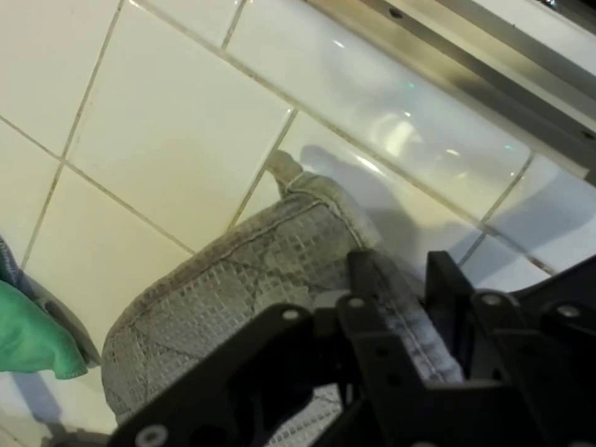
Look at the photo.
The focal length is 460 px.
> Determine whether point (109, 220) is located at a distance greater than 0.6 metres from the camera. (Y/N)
N.
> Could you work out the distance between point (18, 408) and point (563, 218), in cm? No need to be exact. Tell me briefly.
Point (563, 218) lies at a distance from point (18, 408) of about 39 centimetres.
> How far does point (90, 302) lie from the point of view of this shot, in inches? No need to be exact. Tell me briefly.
Looking through the camera, point (90, 302) is about 12 inches away.
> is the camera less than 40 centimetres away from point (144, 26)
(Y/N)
Y.
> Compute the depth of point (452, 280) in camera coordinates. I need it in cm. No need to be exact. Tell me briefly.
Along the camera's viewing axis, point (452, 280) is 14 centimetres out.
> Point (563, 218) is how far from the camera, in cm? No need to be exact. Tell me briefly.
Measured from the camera, point (563, 218) is 21 centimetres away.
